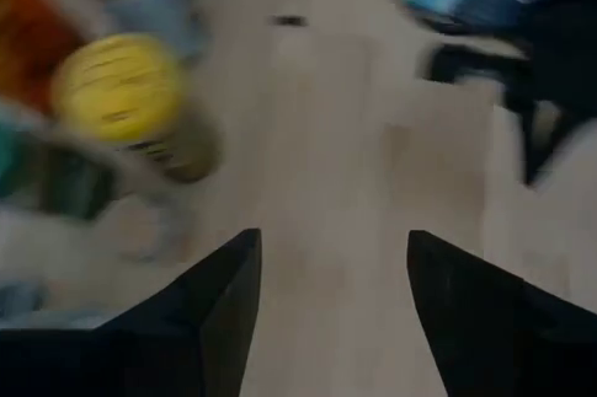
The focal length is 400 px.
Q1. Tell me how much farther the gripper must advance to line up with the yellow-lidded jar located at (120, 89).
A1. 2.8 inches

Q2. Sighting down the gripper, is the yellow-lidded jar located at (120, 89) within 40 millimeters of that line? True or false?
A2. False

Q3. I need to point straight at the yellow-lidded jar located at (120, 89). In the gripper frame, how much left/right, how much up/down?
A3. Left: 3.4 inches / up: 1.4 inches

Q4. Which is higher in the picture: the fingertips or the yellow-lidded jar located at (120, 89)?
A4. The yellow-lidded jar located at (120, 89)

